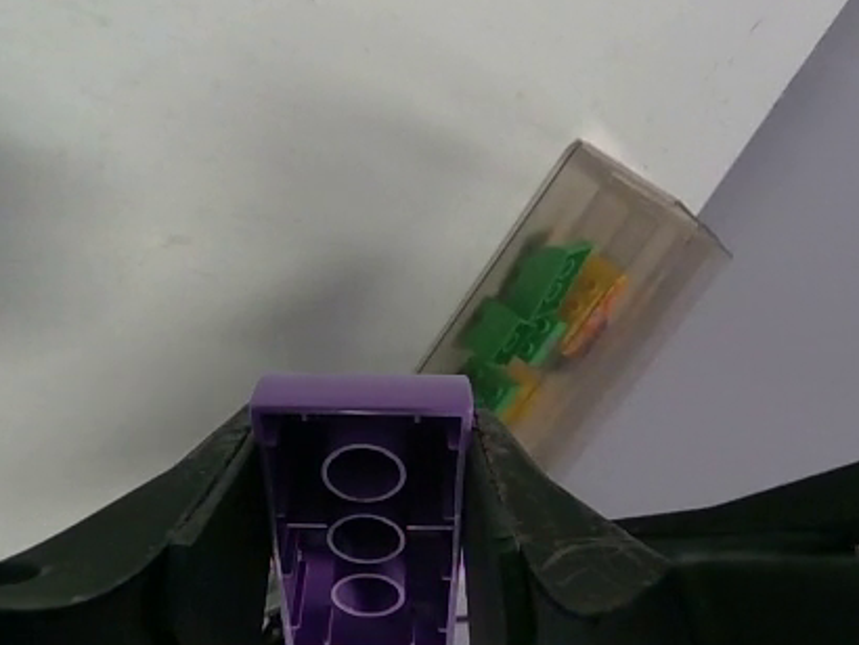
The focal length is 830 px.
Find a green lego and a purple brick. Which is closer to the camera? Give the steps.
Green lego: pixel (543, 277), depth ≈ 45.3 cm
Purple brick: pixel (361, 451), depth ≈ 13.3 cm
Depths: 13.3 < 45.3
Closer to the camera: purple brick
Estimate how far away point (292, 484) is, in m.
0.13
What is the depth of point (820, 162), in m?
0.71
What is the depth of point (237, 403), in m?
0.34
